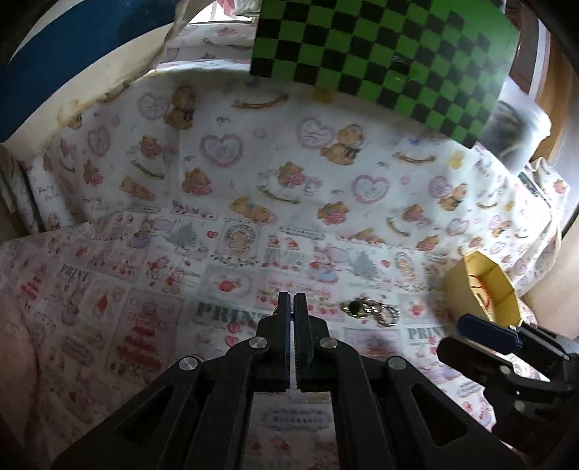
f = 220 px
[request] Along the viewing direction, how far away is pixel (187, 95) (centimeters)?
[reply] The depth is 13 cm.
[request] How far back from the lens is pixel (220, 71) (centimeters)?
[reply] 12 cm from the camera.
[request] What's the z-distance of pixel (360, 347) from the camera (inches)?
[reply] It's about 6 in away.
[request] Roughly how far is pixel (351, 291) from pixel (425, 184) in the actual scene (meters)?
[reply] About 0.12 m.
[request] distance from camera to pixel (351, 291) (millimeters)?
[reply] I'd estimate 184 mm.
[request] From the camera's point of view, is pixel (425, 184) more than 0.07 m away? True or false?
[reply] true
